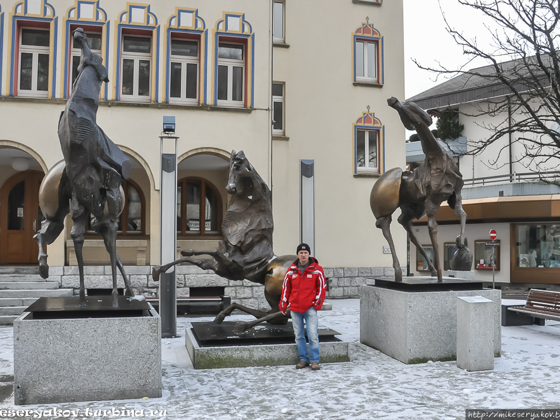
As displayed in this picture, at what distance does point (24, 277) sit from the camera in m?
13.3

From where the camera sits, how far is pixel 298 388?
6.21 m

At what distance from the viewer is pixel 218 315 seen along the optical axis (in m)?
8.39

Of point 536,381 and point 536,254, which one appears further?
point 536,254

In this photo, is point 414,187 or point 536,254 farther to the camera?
point 536,254

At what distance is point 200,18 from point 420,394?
12.5m

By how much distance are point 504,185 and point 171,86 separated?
1590cm

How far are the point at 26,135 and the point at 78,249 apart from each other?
903 cm

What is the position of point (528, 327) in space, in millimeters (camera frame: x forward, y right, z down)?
(11011, 4988, 2360)

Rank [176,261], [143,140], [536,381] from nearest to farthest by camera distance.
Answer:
[536,381] < [176,261] < [143,140]

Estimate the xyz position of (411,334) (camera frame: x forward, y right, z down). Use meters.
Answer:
(7.58, 1.82, 1.72)

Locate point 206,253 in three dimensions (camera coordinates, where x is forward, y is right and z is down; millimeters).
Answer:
(7673, -1021, 603)

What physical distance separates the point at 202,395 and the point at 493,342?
3.80m

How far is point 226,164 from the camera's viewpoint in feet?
55.5

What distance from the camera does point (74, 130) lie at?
601cm

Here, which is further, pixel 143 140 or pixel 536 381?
pixel 143 140

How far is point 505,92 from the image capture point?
26588 millimetres

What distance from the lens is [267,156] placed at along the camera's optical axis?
15.6 meters

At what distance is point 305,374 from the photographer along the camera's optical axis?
6836 millimetres

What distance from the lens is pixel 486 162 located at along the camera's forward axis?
28.0 meters

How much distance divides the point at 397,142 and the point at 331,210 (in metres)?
3.25

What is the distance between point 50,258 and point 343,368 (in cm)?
944

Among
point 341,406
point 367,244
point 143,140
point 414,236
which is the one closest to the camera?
point 341,406
